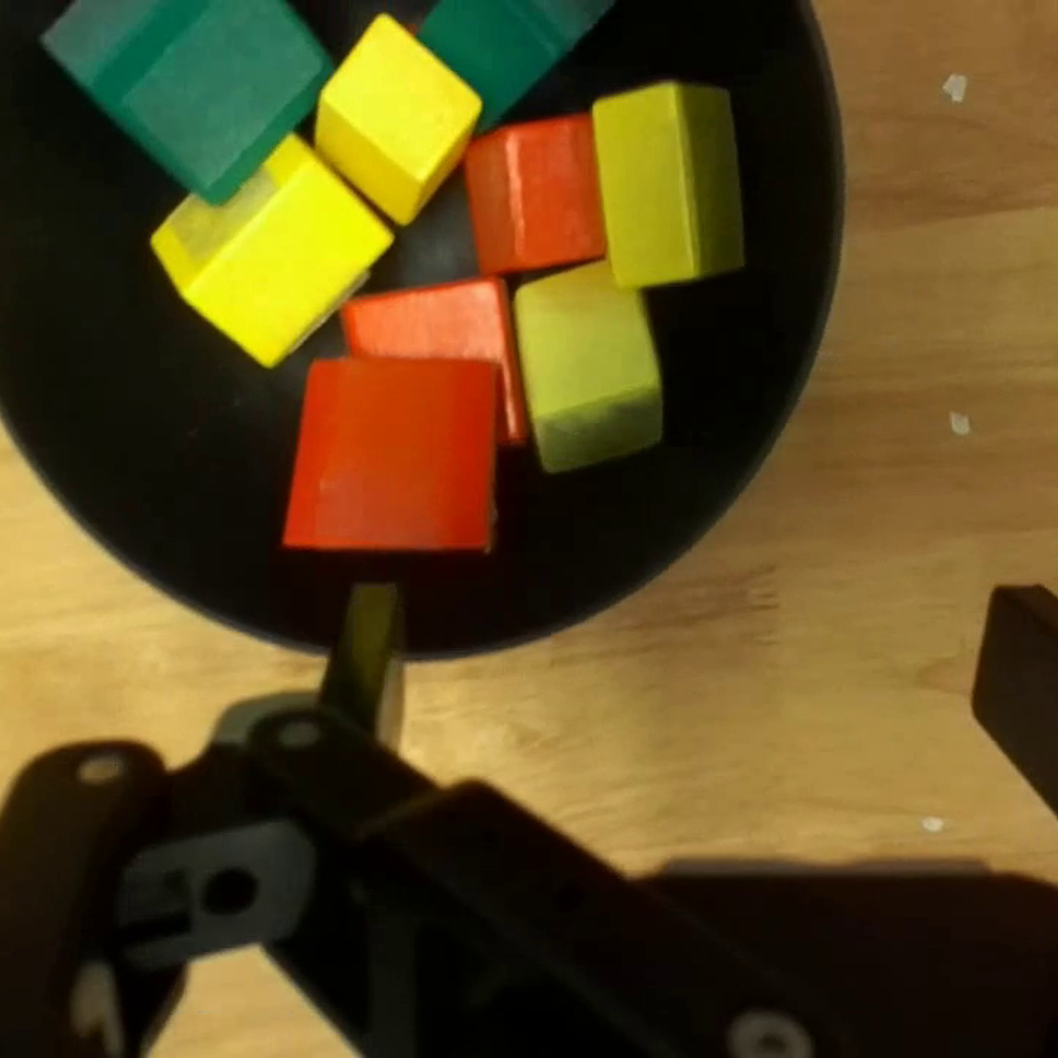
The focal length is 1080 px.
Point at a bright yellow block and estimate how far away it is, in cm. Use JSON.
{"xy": [398, 119], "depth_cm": 22.2}
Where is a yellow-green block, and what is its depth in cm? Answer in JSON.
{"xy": [667, 182], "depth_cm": 21.0}
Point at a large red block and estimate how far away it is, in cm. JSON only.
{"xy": [393, 456], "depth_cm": 22.0}
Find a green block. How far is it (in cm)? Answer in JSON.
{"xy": [227, 96], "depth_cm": 21.7}
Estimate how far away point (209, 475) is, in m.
0.240
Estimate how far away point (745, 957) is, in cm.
7.5
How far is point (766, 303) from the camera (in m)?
0.216
